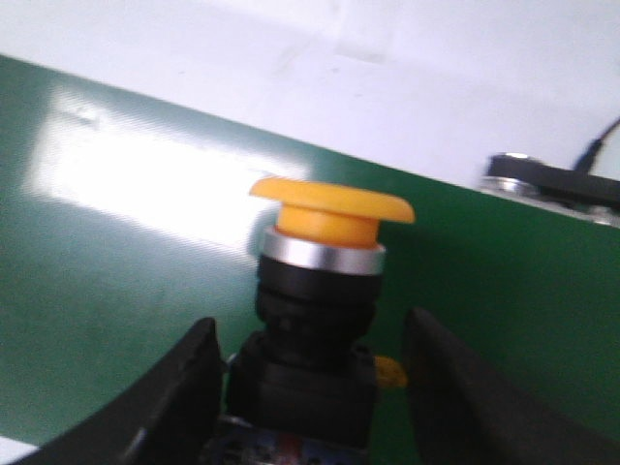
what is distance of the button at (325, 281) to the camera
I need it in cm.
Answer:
9.8 centimeters
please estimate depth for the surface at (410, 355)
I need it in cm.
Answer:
10.9 centimeters
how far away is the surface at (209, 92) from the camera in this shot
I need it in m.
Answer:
0.270 meters
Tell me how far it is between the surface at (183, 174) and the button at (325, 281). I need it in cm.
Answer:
12.0 centimeters
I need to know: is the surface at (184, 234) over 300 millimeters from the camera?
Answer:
no
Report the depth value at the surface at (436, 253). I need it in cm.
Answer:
20.2 centimeters
